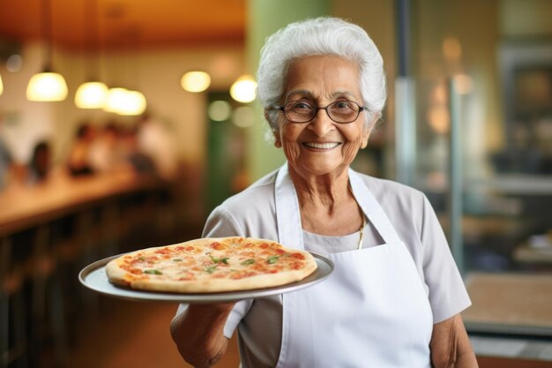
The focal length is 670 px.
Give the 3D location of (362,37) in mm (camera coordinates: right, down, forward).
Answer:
(204, -344, 1569)

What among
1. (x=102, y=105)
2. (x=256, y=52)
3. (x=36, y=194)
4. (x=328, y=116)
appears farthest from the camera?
(x=102, y=105)

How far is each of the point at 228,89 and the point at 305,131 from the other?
409 inches

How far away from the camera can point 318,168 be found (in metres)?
1.51

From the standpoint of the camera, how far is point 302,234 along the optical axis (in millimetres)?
1610

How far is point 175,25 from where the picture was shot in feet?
31.6

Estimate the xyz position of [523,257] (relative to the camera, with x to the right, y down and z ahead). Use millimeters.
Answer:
(1208, 357, 3264)

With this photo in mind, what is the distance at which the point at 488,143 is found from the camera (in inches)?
172

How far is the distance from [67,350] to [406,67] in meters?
3.30

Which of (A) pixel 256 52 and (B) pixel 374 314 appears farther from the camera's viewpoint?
(A) pixel 256 52

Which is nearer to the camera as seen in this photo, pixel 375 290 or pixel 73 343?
pixel 375 290

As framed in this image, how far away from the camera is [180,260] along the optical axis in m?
1.46

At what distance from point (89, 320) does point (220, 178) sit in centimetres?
679

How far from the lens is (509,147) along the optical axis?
169 inches

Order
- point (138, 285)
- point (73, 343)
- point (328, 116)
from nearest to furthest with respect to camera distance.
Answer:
point (138, 285) → point (328, 116) → point (73, 343)

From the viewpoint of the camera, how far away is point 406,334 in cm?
156

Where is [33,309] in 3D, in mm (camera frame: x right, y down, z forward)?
(-1835, 949, 5066)

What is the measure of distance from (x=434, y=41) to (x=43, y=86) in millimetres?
3516

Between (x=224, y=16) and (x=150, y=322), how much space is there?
15.8 ft

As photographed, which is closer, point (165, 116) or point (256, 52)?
point (256, 52)

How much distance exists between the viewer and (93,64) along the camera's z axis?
11.9 m

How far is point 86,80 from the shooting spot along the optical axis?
6930 mm

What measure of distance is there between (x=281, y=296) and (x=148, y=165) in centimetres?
874
